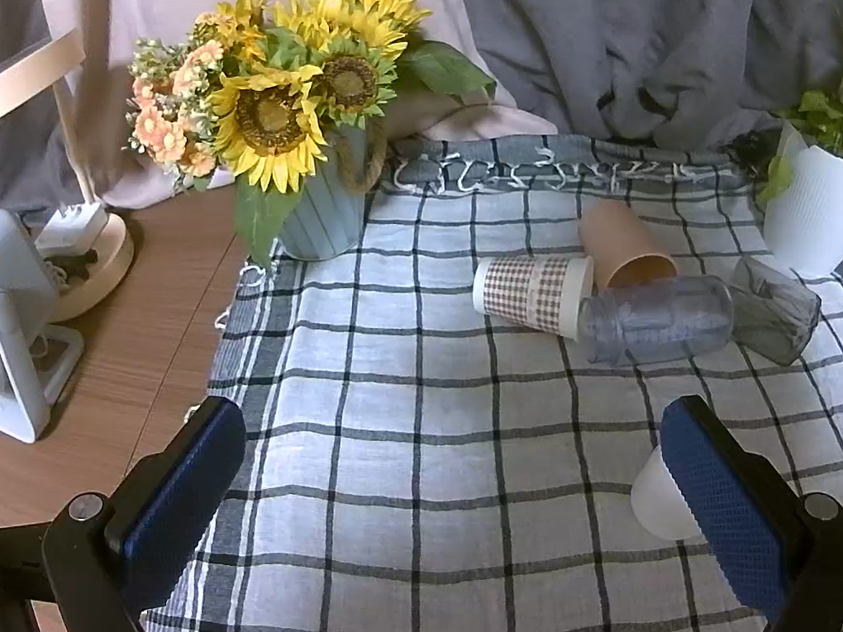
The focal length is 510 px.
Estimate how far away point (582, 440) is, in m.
0.353
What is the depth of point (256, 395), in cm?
38.8
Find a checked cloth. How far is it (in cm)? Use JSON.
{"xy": [423, 573], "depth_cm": 28.2}
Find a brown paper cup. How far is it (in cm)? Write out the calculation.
Position in the image: (529, 289)
Edge pixels: (521, 324), (540, 256)
Apparent span = √((540 − 521)² + (324 − 256)²) = 71 px
True span ≈ 5.8 cm
Depth = focal length × true span / apparent span = 510 × 5.8 / 71 = 41.7 cm
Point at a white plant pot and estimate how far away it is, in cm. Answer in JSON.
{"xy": [827, 207], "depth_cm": 40.7}
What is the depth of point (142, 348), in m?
0.432
